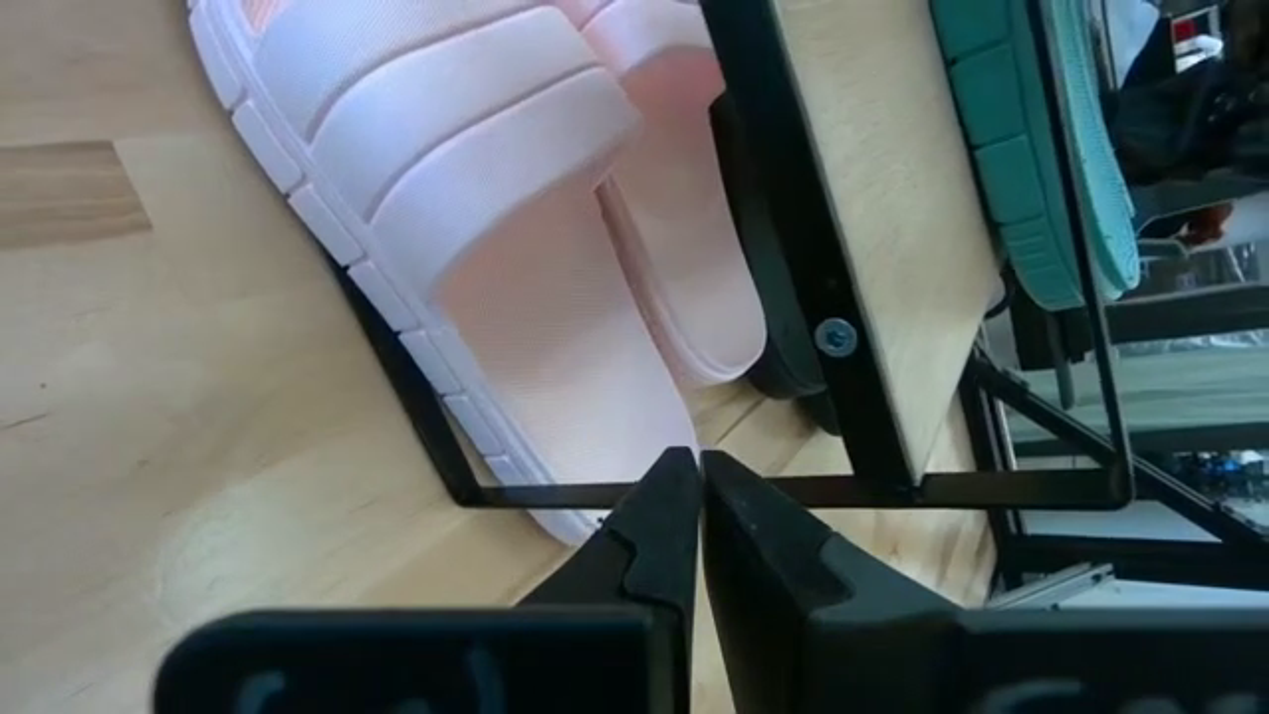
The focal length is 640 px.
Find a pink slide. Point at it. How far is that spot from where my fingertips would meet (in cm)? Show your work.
Where the fingertips would meet: at (699, 475), depth ≈ 11.0 cm
Pink slide: at (433, 112), depth ≈ 16.8 cm
Forward = object depth - fingertip depth = 16.8 - 11.0 = 5.8 cm
Right of the fingertips ≈ -6.5 cm
Down from the fingertips ≈ -8.5 cm
Total distance = √(forward² + right² + down²) = √(5.8² + (-6.5)² + (-8.5)²) = 12.2 cm
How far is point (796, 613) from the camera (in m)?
0.059
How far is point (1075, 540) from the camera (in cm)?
71.1
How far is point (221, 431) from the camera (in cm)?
16.9
